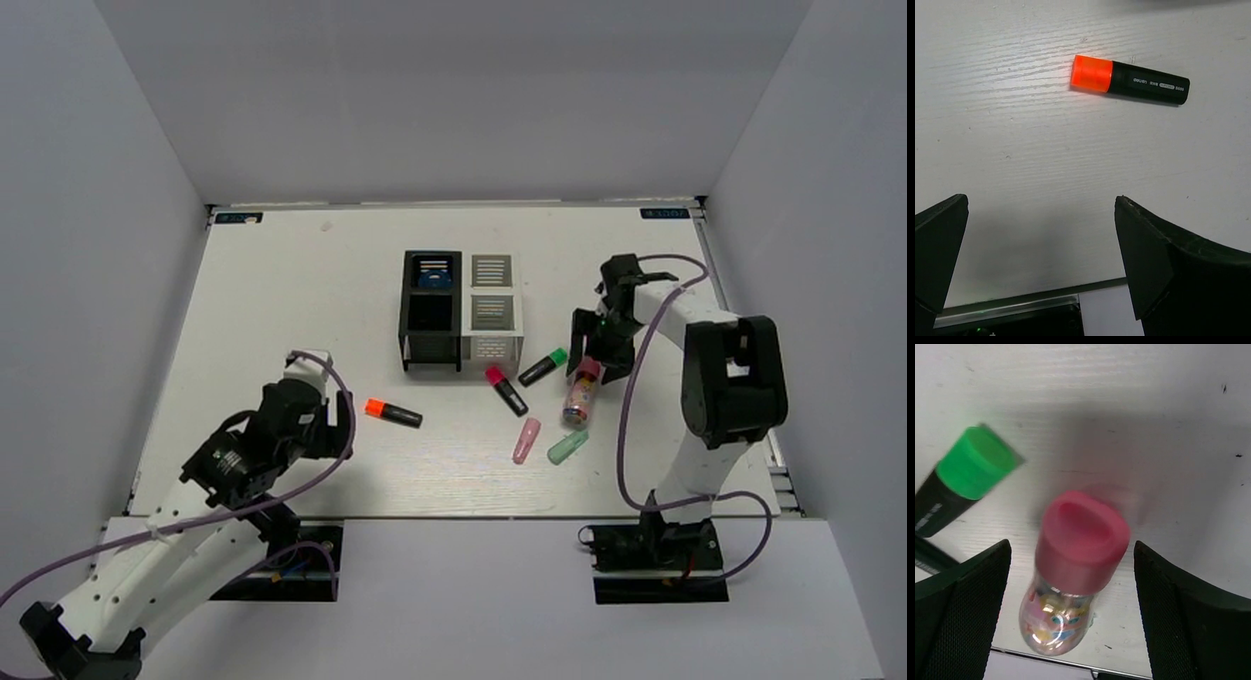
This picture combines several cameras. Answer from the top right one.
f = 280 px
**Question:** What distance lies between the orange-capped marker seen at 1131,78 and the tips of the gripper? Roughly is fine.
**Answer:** Something like 15 cm.

